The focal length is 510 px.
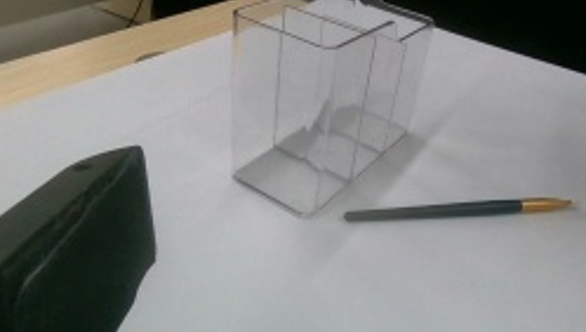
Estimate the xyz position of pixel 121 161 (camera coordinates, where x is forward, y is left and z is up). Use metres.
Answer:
(0.088, 0.028, 0.001)

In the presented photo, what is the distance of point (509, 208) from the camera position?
295 millimetres

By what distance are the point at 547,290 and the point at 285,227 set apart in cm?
13.8

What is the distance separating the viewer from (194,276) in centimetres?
24.7

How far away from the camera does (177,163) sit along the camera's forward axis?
31.6 cm

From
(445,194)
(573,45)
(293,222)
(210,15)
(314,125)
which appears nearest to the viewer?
(314,125)

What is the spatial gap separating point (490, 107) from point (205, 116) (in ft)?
0.749

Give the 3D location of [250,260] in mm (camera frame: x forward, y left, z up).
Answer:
(257, 20, -46)

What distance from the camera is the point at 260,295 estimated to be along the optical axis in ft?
0.785

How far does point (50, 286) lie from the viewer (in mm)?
69

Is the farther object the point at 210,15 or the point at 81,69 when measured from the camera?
the point at 210,15

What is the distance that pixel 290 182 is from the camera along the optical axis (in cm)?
28.0

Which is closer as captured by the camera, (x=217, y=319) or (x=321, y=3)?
(x=217, y=319)

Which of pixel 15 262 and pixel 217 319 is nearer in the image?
pixel 15 262

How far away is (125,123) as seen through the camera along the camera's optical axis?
1.137ft

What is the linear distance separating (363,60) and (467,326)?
0.446 feet

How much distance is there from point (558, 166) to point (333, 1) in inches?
7.68

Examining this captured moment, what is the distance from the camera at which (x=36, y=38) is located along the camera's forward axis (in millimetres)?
1589

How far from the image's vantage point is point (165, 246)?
0.261m

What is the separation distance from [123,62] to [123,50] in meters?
0.023

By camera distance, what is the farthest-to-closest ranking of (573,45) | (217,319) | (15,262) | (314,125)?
(573,45) → (314,125) → (217,319) → (15,262)

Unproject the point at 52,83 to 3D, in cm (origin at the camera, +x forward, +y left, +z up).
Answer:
(42.4, 19.1, 6.7)

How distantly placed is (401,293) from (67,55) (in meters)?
0.371
